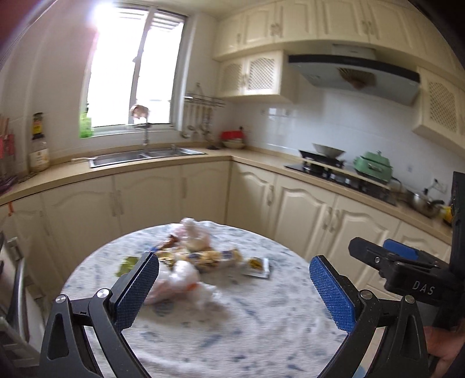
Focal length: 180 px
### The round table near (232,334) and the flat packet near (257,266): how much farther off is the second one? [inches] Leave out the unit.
6.4

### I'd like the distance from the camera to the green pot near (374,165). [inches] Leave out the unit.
32.1

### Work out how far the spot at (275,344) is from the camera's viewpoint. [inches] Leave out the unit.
8.8

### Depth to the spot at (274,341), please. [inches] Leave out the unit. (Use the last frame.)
8.9

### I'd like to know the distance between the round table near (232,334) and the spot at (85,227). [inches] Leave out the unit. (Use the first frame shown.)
36.7

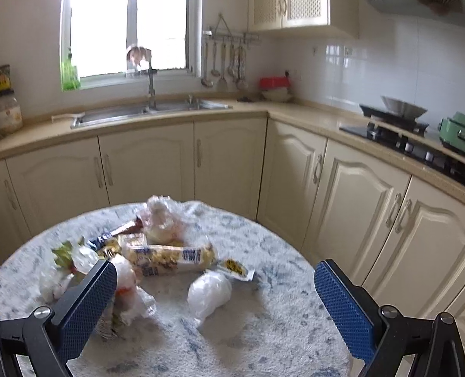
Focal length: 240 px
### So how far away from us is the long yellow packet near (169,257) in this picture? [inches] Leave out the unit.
12.0

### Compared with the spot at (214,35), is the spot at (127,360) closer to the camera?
yep

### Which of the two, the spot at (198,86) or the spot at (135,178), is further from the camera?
spot at (198,86)

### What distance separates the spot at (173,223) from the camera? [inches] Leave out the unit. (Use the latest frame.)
14.1

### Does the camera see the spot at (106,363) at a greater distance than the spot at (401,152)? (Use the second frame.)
nope

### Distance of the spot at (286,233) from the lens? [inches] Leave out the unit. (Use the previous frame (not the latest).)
47.6

